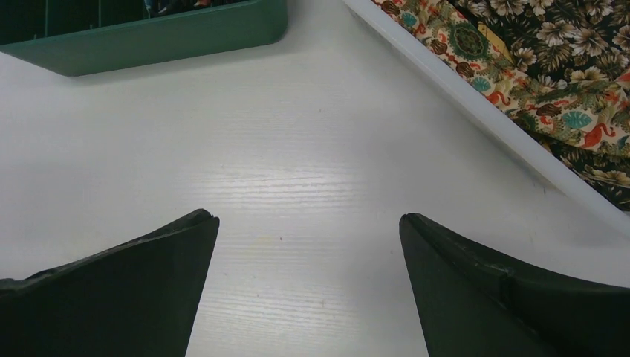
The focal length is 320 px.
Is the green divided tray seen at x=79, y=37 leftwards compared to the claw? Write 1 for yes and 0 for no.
1
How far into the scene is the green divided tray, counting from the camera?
about 11.5 in
